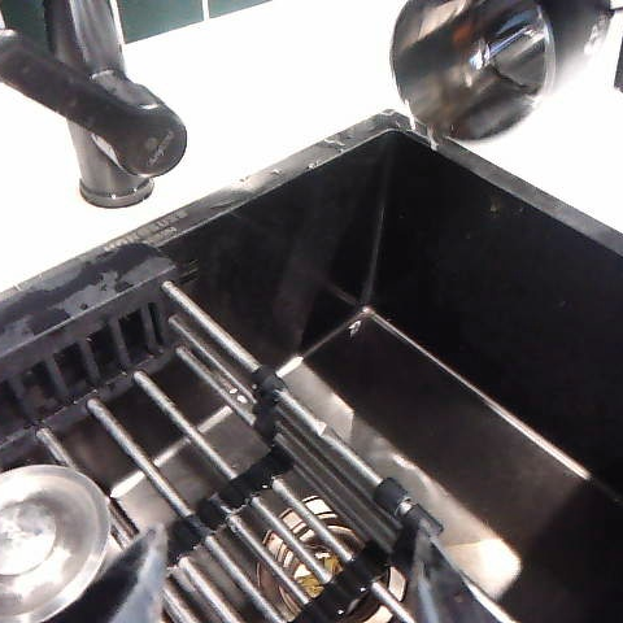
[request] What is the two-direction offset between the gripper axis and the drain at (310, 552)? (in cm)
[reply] left by 1.1, then down by 19.1
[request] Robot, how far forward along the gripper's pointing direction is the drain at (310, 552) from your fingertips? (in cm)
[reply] 15.4
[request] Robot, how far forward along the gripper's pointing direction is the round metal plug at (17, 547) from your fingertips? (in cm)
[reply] 13.2
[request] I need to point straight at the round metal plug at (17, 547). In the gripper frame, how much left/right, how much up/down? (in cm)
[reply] left by 15.3, then down by 16.2
